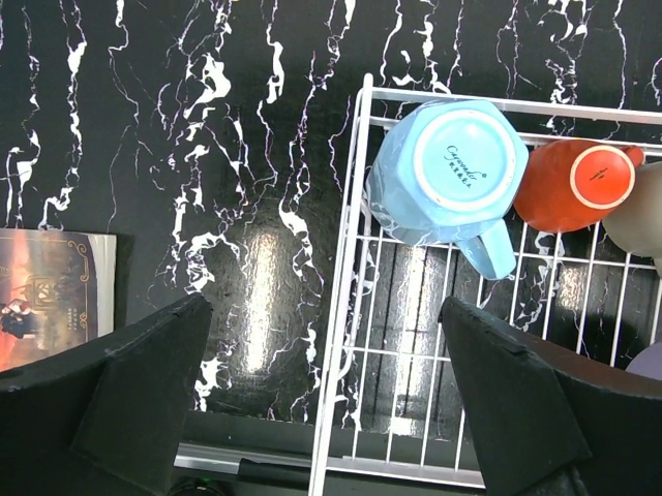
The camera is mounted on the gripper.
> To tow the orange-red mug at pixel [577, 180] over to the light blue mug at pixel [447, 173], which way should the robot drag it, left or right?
left
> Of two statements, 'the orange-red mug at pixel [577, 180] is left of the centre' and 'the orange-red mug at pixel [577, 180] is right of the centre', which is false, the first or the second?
the first
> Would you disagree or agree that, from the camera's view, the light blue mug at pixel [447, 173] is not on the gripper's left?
agree
